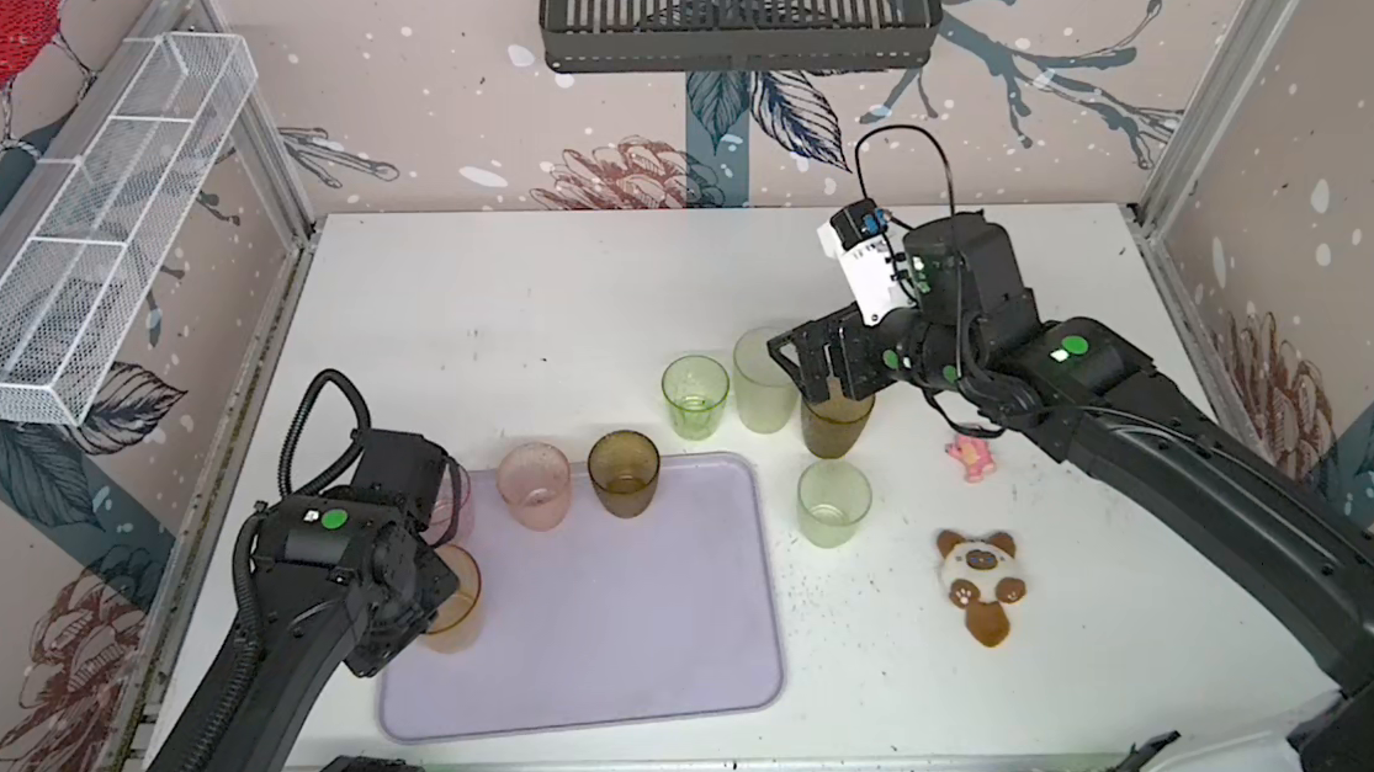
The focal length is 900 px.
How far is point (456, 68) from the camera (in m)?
1.089
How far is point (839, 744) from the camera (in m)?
0.806
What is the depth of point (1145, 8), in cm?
104.2
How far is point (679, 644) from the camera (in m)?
0.863
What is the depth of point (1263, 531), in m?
0.466
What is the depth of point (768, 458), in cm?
99.2
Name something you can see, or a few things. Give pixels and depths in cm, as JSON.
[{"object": "black hanging wire basket", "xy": [606, 4], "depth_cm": 95.3}, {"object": "pale green short glass", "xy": [832, 496], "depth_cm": 94.1}, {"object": "brown white bear toy", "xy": [983, 575], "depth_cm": 87.6}, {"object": "white wire mesh shelf", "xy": [64, 293], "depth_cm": 74.4}]
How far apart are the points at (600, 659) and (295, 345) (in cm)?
54.7
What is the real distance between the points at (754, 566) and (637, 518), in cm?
13.1
